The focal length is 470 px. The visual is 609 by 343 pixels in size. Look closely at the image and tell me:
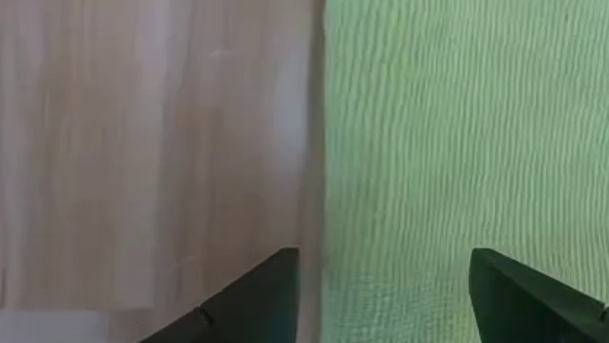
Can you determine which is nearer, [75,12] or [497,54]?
[75,12]

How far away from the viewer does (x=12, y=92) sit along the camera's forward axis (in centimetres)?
10.3

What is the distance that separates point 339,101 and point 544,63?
6.2cm

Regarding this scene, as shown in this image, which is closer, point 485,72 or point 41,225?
point 41,225

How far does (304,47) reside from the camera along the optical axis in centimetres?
11.6

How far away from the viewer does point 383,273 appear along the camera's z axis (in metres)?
0.122

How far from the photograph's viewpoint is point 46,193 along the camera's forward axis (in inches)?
4.14

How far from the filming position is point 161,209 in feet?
0.361

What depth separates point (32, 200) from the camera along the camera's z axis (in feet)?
0.344

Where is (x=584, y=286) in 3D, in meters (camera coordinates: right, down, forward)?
(0.085, 0.035, 0.136)

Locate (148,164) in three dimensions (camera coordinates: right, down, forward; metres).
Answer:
(-0.035, -0.002, 0.109)

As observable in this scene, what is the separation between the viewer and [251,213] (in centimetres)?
11.5

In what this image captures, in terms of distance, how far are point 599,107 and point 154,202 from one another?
12.8 centimetres

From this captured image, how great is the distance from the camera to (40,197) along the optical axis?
0.344 ft

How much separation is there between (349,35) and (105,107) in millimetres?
59

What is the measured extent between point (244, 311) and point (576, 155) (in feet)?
0.366

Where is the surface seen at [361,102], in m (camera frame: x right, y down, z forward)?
(0.015, -0.017, 0.119)

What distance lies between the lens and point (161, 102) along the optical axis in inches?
4.31

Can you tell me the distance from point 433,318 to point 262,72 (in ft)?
0.258
